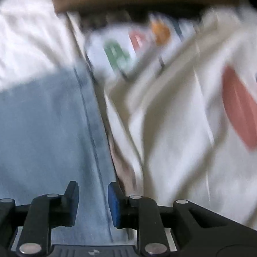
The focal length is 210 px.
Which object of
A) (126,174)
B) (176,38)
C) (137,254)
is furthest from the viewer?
(176,38)

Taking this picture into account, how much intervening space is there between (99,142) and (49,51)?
147mm

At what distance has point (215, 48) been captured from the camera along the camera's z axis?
0.761ft

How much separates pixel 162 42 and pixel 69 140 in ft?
0.531

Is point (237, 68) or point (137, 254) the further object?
point (237, 68)

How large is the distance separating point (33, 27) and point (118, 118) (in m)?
0.210

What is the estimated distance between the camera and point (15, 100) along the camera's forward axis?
24.5 cm

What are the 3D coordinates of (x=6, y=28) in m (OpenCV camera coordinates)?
(-0.207, -0.182, 0.299)

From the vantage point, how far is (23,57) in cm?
26.8

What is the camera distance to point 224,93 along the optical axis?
0.721ft

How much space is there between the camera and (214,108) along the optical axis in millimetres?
216

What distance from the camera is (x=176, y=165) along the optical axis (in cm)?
21.0

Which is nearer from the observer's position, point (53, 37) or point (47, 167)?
point (47, 167)

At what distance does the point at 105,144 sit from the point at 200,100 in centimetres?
11.2

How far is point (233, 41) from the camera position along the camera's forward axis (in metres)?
0.226

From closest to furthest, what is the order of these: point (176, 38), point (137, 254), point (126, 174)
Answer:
point (137, 254) → point (126, 174) → point (176, 38)

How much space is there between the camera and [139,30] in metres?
0.256

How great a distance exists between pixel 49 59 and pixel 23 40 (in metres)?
0.076

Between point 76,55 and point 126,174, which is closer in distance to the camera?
point 126,174

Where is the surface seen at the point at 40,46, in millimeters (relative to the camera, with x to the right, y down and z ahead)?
(-119, -117, 266)

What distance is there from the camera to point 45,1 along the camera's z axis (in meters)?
0.304

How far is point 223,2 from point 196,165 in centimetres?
22.0

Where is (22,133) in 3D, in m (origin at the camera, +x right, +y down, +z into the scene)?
(-0.128, 0.005, 0.236)
